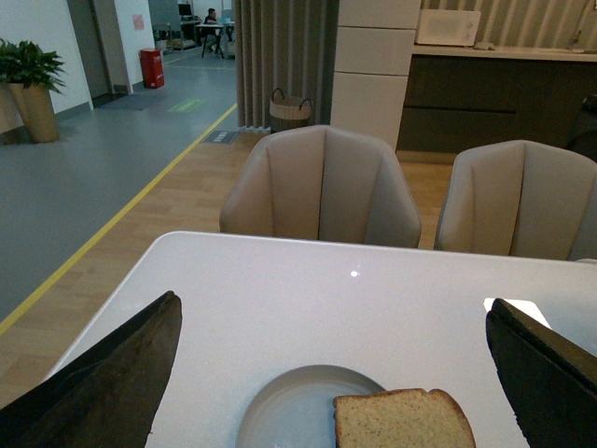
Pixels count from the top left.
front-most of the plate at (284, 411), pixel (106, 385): Pixel (106, 385)
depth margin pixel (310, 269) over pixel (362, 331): 153 mm
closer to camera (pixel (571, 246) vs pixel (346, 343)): Pixel (346, 343)
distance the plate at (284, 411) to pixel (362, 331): 186 mm
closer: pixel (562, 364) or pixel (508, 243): Pixel (562, 364)
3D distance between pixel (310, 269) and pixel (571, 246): 688 mm
